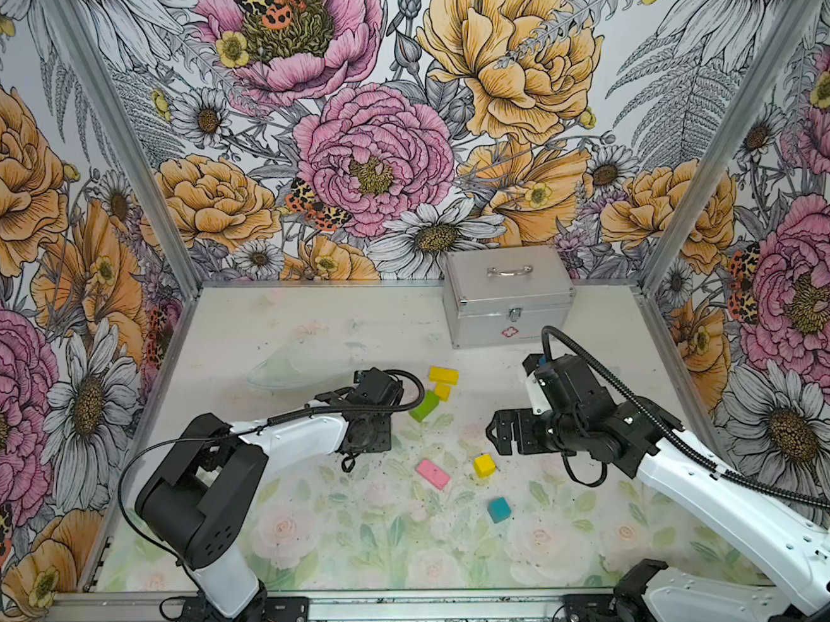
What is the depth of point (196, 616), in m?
0.757
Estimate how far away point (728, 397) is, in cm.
99.2
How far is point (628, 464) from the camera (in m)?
0.538
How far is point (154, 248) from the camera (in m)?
1.097
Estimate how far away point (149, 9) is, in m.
0.800
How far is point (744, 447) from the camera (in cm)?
95.0
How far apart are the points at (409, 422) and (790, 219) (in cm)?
77.4
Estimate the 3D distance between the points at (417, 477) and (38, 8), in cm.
99.8
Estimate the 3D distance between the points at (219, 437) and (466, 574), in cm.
51.3
